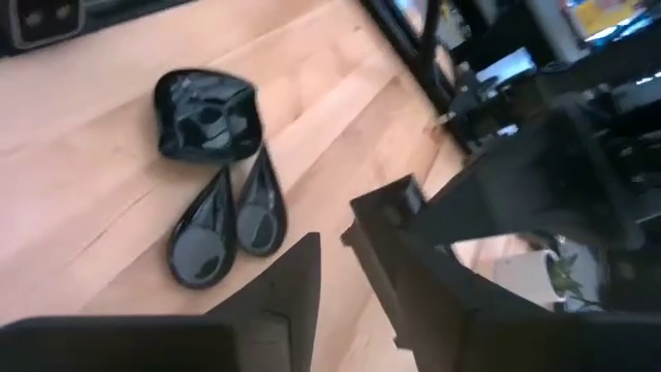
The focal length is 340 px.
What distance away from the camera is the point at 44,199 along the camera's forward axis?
0.665ft

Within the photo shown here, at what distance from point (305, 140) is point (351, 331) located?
197 millimetres

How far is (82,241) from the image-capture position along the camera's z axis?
0.683 ft

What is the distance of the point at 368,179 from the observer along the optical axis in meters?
0.40

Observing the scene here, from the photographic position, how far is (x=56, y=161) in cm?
21.2

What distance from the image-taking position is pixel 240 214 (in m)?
0.27

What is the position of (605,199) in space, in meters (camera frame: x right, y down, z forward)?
(0.104, 0.004, 0.124)

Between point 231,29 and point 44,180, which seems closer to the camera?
point 44,180

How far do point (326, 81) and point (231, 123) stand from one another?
0.17m

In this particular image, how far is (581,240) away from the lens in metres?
0.14

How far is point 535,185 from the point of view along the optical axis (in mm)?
138

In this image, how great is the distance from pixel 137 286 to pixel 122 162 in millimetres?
87

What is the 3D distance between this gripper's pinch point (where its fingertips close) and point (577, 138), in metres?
0.09

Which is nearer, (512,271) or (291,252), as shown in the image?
(291,252)

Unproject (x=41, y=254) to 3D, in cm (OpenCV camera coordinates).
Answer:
(-16.8, 3.9, 19.4)

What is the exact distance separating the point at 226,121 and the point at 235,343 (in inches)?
10.23

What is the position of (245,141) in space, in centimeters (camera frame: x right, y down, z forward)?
(-7.0, -4.0, 28.1)

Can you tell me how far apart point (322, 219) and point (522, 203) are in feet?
0.72

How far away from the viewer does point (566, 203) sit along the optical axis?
0.14 metres

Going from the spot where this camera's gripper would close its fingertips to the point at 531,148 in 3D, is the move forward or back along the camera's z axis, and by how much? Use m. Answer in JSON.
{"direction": "forward", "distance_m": 0.029}

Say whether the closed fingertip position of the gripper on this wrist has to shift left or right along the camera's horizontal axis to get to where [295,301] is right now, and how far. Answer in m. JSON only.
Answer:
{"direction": "left", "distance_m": 0.017}

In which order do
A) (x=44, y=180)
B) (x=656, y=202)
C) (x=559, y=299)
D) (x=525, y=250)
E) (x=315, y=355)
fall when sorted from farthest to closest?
1. (x=525, y=250)
2. (x=559, y=299)
3. (x=315, y=355)
4. (x=44, y=180)
5. (x=656, y=202)

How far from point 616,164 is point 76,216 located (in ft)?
0.93

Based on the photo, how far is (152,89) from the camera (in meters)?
0.27

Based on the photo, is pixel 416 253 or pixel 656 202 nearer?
pixel 416 253

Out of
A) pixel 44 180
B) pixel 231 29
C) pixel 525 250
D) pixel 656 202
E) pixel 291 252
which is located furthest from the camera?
pixel 525 250

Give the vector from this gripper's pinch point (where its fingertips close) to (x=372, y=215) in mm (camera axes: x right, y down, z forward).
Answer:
(9, -7, 37)
